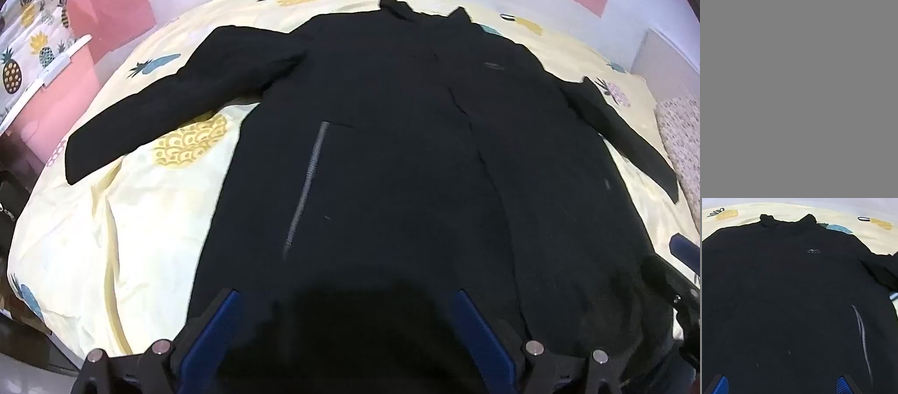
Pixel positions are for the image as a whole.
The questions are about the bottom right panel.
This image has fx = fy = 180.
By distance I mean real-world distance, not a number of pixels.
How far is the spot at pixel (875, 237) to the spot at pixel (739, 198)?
~69.5cm

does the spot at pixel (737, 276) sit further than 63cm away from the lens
No

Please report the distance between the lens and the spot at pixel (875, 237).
~64.6cm

